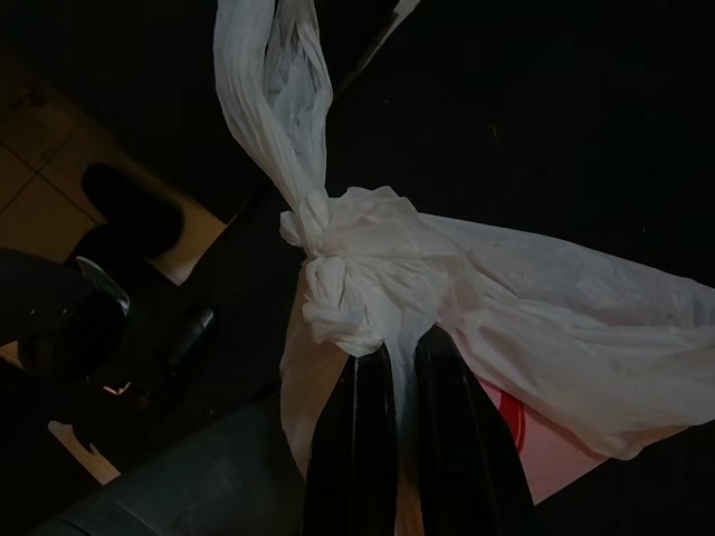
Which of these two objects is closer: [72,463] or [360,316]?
[360,316]

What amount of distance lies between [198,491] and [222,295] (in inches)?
23.62

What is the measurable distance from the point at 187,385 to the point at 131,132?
0.409 meters

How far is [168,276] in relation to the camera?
80.1cm

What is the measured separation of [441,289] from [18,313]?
37.6cm

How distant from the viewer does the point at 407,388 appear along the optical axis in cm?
8.3

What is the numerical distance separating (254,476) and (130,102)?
20.32 inches

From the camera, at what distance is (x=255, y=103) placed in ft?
0.368

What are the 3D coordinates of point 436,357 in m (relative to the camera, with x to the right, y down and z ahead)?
(0.014, 0.017, 0.083)

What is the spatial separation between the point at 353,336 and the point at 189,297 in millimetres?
765

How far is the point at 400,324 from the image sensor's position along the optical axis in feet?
0.302

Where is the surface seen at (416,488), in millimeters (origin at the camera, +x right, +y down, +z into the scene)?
(10, 39, 78)

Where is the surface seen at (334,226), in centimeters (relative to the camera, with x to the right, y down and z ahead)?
(-0.6, -0.9, 11.1)

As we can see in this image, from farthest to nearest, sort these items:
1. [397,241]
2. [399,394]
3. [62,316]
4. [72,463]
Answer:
[72,463], [62,316], [397,241], [399,394]

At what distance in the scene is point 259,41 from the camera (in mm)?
116

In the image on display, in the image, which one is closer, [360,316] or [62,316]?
[360,316]

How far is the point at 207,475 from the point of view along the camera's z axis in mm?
220

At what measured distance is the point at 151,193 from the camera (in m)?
0.836

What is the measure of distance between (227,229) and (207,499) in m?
0.653

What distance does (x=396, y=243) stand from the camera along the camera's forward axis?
0.364 ft

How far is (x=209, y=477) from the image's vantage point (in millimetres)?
220

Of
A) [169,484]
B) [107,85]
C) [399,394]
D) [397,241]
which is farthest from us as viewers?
[107,85]

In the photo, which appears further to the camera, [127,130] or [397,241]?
[127,130]
